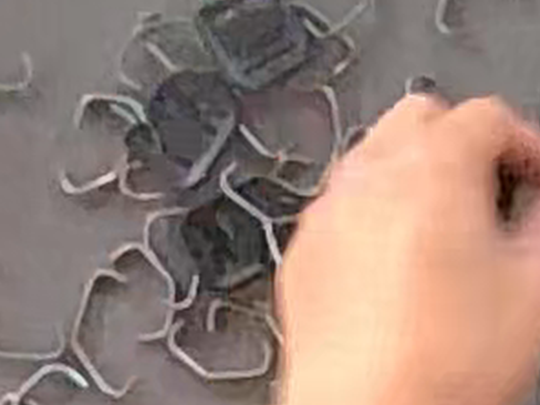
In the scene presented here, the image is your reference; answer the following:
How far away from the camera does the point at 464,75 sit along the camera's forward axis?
429 mm

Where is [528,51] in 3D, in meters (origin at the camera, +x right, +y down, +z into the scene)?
(0.086, -0.050, 0.428)

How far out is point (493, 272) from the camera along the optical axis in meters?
0.326

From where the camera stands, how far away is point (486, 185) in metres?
0.346

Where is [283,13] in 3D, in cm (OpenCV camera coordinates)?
(0.5, -6.3, 43.7)

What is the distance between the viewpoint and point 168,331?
435 millimetres

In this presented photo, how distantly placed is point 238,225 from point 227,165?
20 millimetres

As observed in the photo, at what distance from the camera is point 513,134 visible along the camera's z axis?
374 mm

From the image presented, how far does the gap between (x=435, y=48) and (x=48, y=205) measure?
0.138 metres

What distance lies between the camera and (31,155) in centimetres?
44.5

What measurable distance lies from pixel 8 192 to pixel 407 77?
13.8 cm

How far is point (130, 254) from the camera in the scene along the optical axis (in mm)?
438

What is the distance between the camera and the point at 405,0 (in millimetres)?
433

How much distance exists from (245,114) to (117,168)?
4.6 cm

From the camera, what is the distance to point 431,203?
0.334 meters

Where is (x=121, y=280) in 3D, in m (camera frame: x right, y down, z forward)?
(-0.049, 0.025, 0.438)
